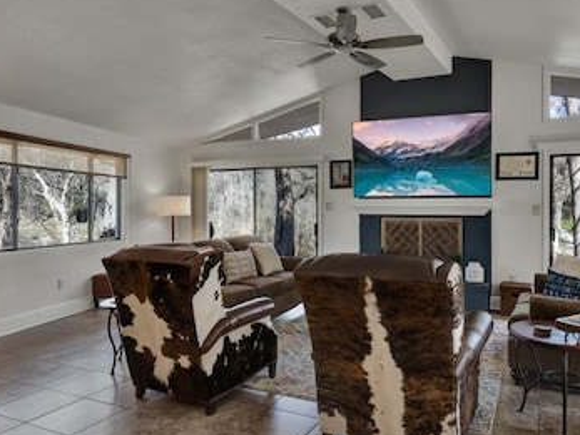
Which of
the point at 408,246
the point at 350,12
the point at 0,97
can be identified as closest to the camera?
the point at 350,12

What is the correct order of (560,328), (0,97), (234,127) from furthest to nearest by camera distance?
(234,127) → (0,97) → (560,328)

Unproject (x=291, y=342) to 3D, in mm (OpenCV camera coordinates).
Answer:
(37, 1273, 4847)

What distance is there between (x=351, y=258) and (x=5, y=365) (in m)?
3.64

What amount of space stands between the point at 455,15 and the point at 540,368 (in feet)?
10.9

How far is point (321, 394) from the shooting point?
267cm

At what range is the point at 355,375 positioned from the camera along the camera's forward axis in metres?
2.51

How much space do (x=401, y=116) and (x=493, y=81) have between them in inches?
51.2

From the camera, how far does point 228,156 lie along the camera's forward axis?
795cm

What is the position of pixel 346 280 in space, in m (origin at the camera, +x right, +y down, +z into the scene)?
(0.29, 0.31, 2.31)

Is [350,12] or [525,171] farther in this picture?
[525,171]

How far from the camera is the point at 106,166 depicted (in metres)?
6.91

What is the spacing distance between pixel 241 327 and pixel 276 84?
153 inches

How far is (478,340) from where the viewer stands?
278 centimetres

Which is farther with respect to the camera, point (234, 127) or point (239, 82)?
point (234, 127)

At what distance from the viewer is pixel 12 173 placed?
5652 mm

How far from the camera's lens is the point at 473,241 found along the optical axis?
20.1ft

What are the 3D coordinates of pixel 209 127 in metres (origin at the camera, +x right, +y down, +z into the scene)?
(-1.23, -1.41, 7.48)

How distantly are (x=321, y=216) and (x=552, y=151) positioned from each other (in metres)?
3.31

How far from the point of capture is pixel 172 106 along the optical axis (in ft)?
20.8

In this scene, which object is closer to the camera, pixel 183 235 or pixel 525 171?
pixel 525 171

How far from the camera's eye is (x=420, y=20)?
14.8 ft

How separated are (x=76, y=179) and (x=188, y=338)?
4.15 metres
